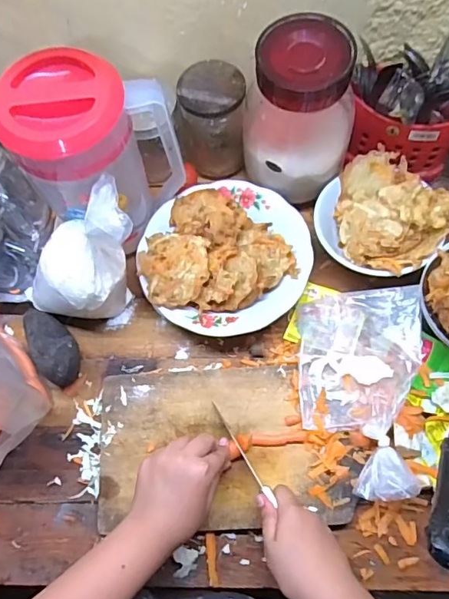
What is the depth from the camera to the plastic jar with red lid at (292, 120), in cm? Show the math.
Opposite edges: (320, 13), (289, 202)
Physical span parallel to the image plane ≈ 22.1 cm
Span in the image = √((320 − 289)² + (202 − 13)²) = 192 px
Focal length ≈ 480 px
Depth = focal length × physical span ÷ span in the image = 480 × 22.1 ÷ 192 = 55.2 cm
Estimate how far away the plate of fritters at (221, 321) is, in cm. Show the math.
Opposite edges: (135, 258), (314, 258)
Physical span parallel to the image plane ≈ 22.1 cm
Span in the image = 314 − 135 = 179 px
Depth = focal length × physical span ÷ span in the image = 480 × 22.1 ÷ 179 = 59.3 cm
